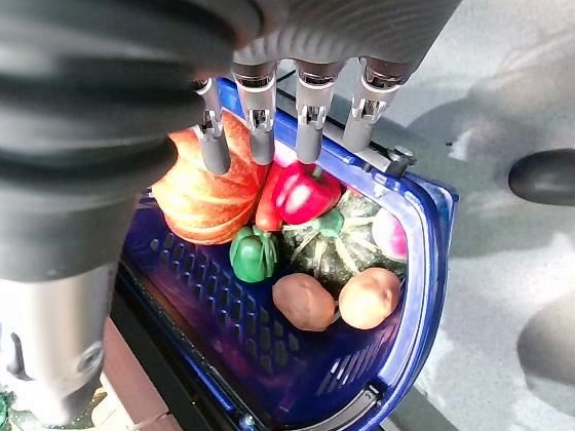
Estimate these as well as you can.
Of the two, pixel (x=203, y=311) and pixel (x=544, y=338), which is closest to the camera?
pixel (x=203, y=311)
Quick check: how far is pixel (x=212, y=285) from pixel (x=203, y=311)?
2.1 inches
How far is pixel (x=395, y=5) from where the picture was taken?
2.9 inches
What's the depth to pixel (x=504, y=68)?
18.7 inches
